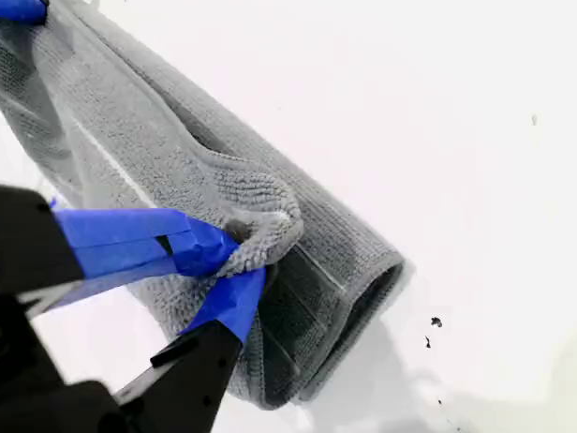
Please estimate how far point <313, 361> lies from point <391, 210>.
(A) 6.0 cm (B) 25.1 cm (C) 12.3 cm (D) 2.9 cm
A
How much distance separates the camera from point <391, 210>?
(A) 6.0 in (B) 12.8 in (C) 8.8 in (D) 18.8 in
A
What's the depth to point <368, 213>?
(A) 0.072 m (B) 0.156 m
B
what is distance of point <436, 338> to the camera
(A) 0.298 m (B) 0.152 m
B
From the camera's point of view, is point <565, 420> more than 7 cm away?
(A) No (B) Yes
B
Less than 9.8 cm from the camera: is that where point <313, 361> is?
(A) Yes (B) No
B
